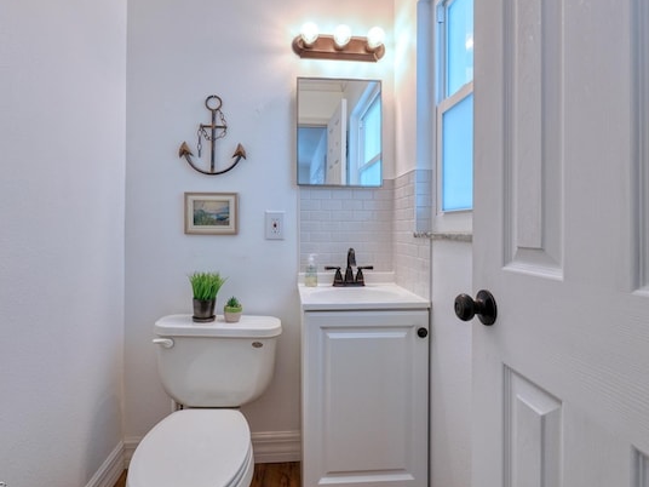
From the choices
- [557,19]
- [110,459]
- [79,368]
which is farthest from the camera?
[110,459]

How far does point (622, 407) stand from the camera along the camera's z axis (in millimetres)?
380

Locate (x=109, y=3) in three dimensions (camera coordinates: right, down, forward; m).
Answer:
(-0.90, -1.01, 1.40)

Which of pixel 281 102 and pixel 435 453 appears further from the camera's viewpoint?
pixel 281 102

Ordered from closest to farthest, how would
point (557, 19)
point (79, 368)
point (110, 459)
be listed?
point (557, 19)
point (79, 368)
point (110, 459)

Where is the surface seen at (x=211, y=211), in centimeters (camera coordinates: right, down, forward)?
(-54, -15, 160)

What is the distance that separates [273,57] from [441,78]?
789 millimetres

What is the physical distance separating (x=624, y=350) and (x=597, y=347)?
0.11 feet

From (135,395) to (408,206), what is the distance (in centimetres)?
153

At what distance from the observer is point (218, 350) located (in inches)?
54.1

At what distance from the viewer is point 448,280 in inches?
45.6

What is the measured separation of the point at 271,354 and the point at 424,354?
615 mm

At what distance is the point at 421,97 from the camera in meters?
1.44

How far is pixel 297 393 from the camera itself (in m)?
1.67

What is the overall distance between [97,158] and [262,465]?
1.52 m

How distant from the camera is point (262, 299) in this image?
1.63 metres

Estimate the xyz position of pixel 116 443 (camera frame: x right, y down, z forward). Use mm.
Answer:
(-926, 892, 1485)

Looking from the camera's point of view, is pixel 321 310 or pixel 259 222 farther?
pixel 259 222

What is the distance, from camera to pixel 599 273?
1.34 feet

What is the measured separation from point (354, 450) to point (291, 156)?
1.27 meters

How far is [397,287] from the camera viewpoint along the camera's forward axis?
163cm

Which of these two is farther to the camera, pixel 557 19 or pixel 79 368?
pixel 79 368

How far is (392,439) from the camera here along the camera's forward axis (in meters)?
1.28
